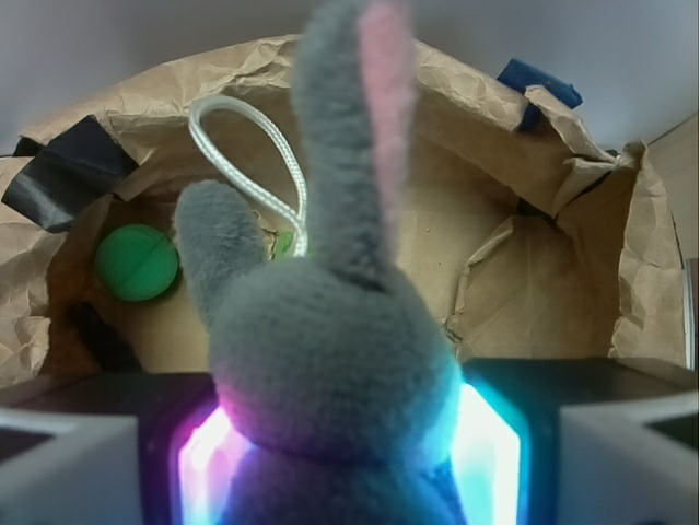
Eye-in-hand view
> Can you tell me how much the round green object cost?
No, I can't tell its price.
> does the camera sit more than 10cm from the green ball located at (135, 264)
yes
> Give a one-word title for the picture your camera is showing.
Bunny
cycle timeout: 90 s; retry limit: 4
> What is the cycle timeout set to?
90 seconds
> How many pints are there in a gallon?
There are 8 pints in a gallon.
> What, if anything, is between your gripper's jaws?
I'm holding a grey plush rabbit.
